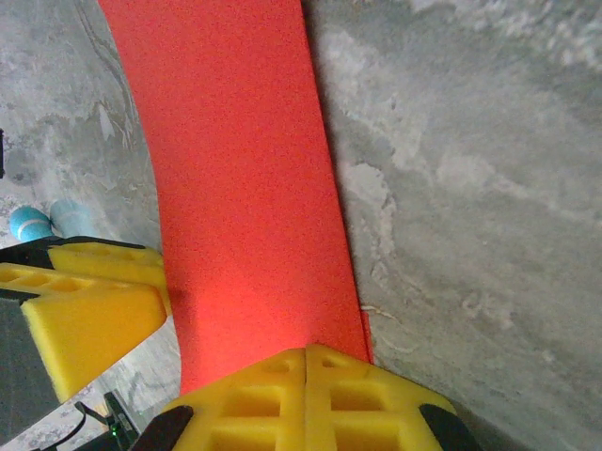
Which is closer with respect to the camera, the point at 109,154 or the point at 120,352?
the point at 120,352

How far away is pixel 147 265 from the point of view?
153 mm

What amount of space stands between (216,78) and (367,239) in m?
0.057

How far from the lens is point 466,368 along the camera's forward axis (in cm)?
6.1

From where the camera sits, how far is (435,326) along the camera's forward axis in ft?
0.209

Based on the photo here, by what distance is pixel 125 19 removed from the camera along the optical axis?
123 millimetres

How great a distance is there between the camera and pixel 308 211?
0.080m

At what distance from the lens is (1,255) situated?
0.156m

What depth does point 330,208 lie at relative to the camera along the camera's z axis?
7.5 cm

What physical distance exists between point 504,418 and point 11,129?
768 millimetres

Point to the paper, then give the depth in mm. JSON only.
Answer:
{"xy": [235, 169], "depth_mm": 98}

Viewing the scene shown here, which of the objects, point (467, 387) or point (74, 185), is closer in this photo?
point (467, 387)

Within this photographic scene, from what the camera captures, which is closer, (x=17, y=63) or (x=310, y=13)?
(x=310, y=13)

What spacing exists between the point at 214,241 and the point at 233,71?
5.2cm

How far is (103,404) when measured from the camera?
594mm

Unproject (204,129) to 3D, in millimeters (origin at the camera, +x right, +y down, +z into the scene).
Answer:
(-28, -27, 103)

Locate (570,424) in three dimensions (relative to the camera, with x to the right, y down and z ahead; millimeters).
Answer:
(37, 28, 51)

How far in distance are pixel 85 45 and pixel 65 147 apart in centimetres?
14.0
